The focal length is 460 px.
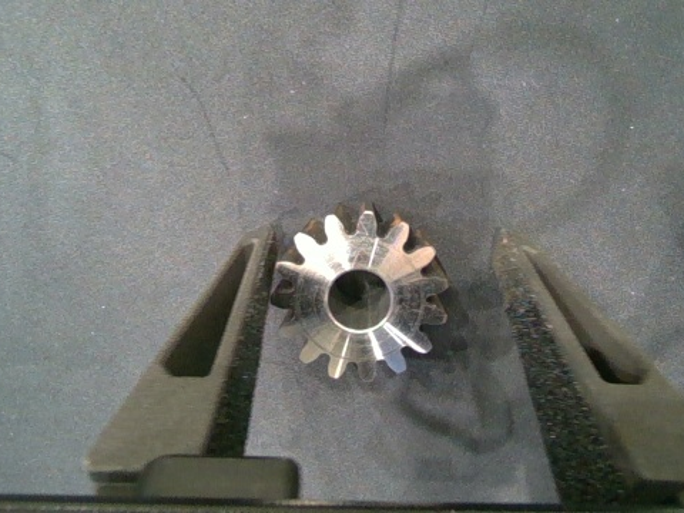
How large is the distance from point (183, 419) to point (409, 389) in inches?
3.42

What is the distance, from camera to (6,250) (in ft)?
0.45

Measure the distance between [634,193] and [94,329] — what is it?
16.3cm

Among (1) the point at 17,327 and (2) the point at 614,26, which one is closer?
(2) the point at 614,26

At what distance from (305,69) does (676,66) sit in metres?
0.10

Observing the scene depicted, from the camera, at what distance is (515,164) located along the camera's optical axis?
0.13 m

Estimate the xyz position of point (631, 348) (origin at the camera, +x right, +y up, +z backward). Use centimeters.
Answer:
(5.3, -1.7, -8.4)

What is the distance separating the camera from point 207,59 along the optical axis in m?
0.12

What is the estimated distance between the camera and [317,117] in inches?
4.96

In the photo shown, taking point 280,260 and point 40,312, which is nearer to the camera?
point 280,260

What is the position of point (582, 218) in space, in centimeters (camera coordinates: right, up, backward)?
(6.7, 1.1, -12.9)

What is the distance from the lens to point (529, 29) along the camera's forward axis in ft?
0.39

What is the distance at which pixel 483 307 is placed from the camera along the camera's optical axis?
0.14 metres

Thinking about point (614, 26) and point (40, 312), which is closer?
point (614, 26)

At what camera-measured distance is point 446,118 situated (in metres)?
0.12

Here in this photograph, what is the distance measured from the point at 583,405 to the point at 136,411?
7.2 centimetres

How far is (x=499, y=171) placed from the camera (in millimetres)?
127
